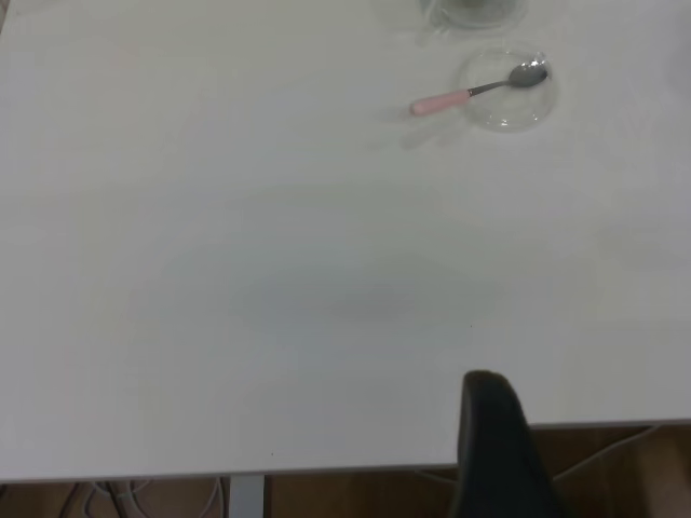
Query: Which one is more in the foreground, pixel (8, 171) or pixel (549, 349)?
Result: Pixel (549, 349), it seems.
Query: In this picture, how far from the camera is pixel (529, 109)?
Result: The camera is 56.8 centimeters from pixel (529, 109).
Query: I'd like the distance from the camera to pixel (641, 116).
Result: Close to 56.3 centimeters.
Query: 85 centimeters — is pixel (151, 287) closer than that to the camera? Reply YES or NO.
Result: YES
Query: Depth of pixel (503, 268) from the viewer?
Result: Approximately 50.9 centimeters.
